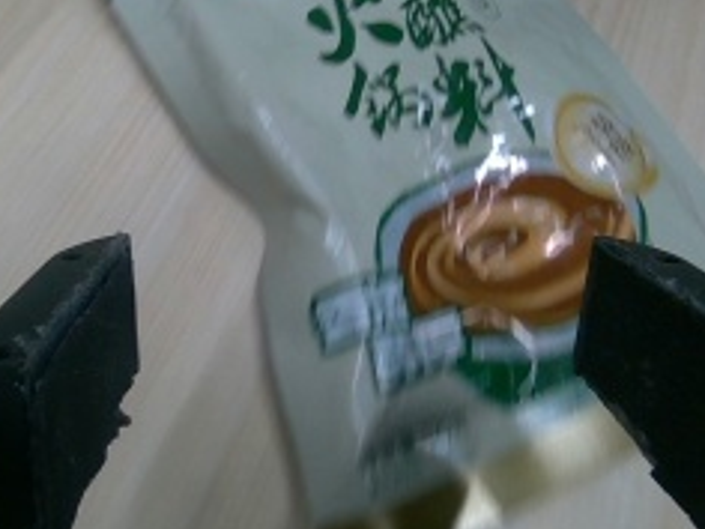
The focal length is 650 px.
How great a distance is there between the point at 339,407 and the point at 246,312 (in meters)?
0.028

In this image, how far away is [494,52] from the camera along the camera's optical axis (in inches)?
6.51

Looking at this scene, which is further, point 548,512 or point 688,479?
point 548,512

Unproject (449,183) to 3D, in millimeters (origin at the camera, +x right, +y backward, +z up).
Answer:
(22, -148, 18)

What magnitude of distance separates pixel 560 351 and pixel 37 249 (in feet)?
0.372

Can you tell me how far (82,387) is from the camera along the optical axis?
0.075 m

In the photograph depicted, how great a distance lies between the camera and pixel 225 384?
0.430 ft

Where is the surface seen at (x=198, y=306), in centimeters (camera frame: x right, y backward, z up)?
(-3.3, -13.6, -0.9)

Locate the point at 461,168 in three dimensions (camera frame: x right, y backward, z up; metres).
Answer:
(0.024, -0.149, 0.022)

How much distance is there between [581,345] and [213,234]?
80 millimetres

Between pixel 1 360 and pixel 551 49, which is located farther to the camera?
pixel 551 49

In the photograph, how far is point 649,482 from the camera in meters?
0.141

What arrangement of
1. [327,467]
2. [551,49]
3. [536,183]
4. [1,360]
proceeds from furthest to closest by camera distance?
[551,49] → [536,183] → [327,467] → [1,360]

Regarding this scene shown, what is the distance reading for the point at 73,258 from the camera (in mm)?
85

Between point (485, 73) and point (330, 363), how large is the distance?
0.081 metres

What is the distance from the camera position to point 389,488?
0.129m

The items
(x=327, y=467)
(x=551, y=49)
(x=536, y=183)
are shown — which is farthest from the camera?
(x=551, y=49)

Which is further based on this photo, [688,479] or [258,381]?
[258,381]

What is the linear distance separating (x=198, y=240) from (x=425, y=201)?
5.1cm

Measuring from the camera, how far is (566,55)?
181 millimetres

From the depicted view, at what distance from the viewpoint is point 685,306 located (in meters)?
0.080

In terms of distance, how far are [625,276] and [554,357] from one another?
5.5cm

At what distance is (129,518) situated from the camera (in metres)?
0.118
